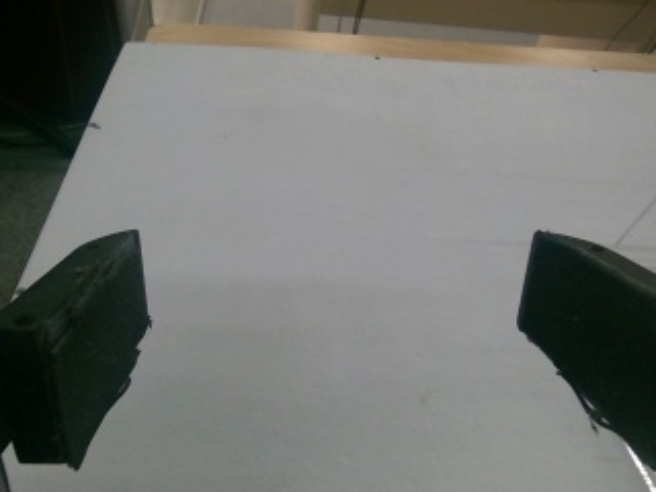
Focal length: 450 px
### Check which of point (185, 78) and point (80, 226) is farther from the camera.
point (185, 78)

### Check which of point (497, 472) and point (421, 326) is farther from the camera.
point (421, 326)

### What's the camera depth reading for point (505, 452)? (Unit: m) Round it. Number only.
0.16

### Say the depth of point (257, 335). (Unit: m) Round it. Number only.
0.17

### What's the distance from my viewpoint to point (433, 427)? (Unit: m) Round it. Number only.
0.16

